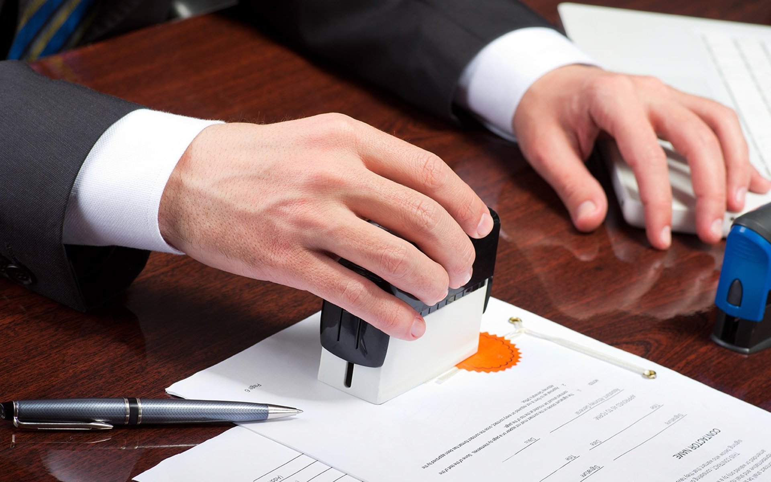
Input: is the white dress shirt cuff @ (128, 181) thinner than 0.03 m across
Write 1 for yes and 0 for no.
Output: 0
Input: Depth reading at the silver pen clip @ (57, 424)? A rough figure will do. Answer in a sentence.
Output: The depth of the silver pen clip @ (57, 424) is 0.48 m.
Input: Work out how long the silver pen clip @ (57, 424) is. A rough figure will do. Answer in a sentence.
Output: The length of the silver pen clip @ (57, 424) is about 0.04 m.
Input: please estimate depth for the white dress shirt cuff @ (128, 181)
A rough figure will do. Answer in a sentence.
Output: The depth of the white dress shirt cuff @ (128, 181) is 0.55 m.
